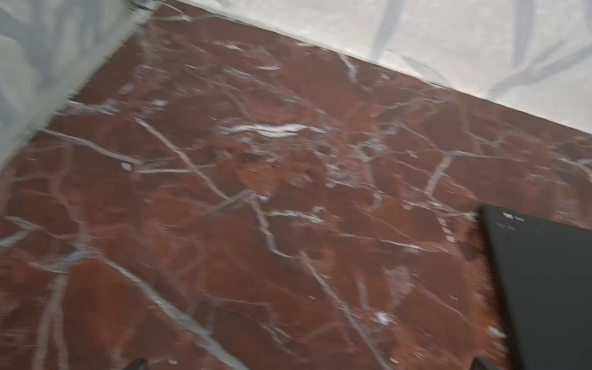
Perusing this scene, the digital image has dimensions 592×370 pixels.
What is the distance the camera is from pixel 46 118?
343 millimetres

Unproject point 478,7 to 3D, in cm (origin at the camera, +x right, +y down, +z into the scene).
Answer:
(25.5, -23.0, 44.2)

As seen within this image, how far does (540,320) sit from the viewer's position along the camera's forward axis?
0.29 metres

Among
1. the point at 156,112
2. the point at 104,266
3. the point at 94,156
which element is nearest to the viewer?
the point at 104,266

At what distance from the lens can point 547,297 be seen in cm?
30.8

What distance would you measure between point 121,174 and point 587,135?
0.66 meters

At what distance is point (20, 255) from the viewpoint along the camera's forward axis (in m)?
0.26

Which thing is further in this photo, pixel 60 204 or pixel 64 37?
pixel 64 37

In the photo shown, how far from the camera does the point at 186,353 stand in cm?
24.1

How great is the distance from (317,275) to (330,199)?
0.272 feet

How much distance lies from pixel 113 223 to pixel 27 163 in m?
0.10

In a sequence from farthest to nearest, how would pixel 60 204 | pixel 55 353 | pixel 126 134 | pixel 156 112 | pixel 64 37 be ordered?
pixel 64 37
pixel 156 112
pixel 126 134
pixel 60 204
pixel 55 353

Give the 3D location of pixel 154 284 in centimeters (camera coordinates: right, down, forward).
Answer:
(-11.6, 7.7, 26.6)

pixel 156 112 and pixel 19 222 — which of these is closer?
pixel 19 222

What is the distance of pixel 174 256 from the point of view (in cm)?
28.2

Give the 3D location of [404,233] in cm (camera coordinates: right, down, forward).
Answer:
(11.6, 4.9, 33.2)

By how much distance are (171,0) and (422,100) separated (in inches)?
15.78

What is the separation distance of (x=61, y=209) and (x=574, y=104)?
2.286 feet

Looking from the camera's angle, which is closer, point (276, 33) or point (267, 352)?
point (267, 352)

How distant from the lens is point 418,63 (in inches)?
20.28

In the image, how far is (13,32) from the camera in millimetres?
375

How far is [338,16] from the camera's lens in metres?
0.50

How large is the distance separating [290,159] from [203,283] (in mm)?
157
